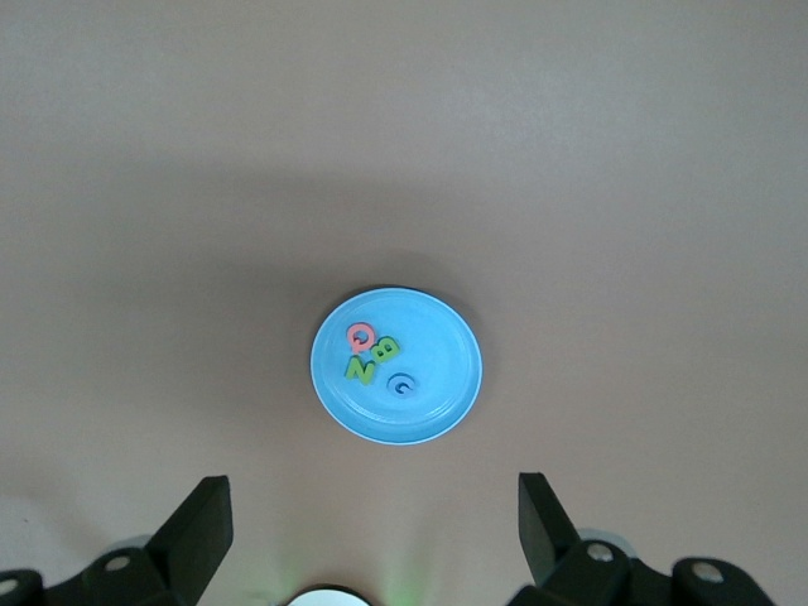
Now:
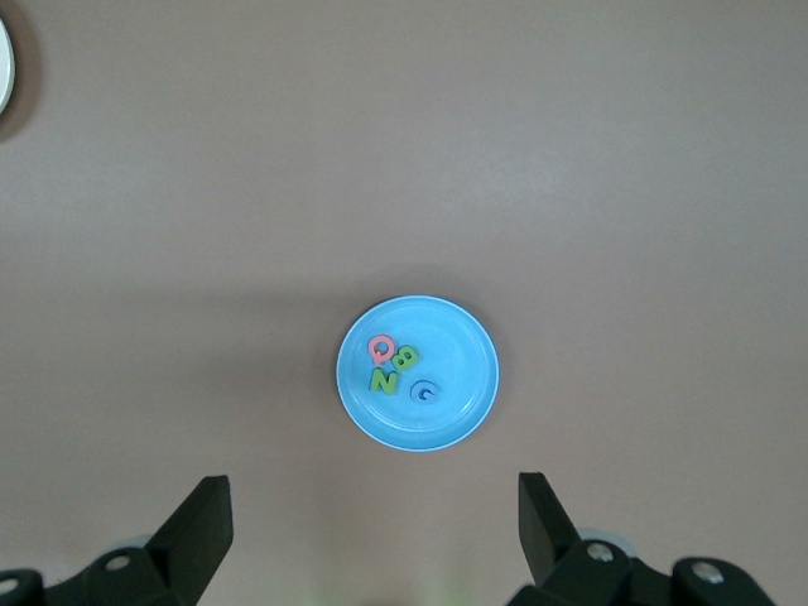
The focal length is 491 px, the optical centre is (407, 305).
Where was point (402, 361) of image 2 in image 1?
[381, 353]
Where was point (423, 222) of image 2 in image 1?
[415, 206]
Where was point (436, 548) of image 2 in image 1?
[403, 532]
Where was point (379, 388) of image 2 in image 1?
[355, 376]
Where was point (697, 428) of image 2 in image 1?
[681, 443]
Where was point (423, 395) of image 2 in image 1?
[400, 389]
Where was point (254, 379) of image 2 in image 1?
[225, 356]
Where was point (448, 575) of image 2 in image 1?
[413, 557]
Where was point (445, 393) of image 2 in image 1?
[423, 388]
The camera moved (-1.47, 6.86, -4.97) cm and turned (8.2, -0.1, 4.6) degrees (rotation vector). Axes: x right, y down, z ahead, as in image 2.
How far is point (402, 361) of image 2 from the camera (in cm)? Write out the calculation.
Match in image 1: (381, 353)
Lens distortion: small
With the camera's turn undone = (381, 353) rotated by (-8.2, 0.1, -4.6) degrees = (388, 427)
Shift in y = 427 - 361 = 66 px
Pixels from centre = 427 - 305 = 122 px
Depth = (focal length × move down - pixels from centre × move ahead) / shift = (491 × 6.86 - 122 × (-4.97)) / 66 = (3368.26 - (-606.34)) / 66 = 3974.6 / 66 = 60.2 cm
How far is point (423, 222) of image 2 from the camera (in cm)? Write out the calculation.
Match in image 1: (415, 206)
Lens distortion: small
With the camera's turn undone = (415, 206) rotated by (-8.2, 0.1, -4.6) degrees = (411, 277)
Shift in y = 277 - 222 = 55 px
Pixels from centre = 277 - 305 = -28 px
Depth = (focal length × move down - pixels from centre × move ahead) / shift = (491 × 6.86 - (-28) × (-4.97)) / 55 = (3368.26 - 139.16) / 55 = 3229.1 / 55 = 58.7 cm
